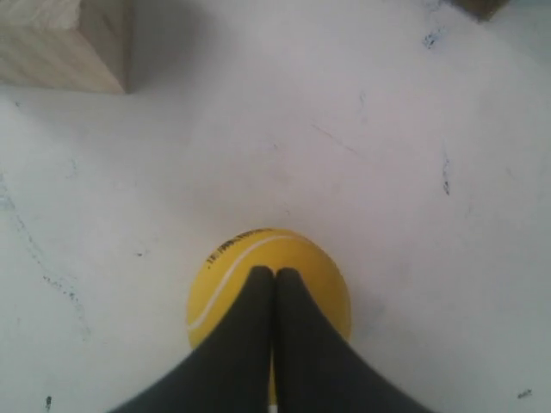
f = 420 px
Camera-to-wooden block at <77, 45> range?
5.4 in.
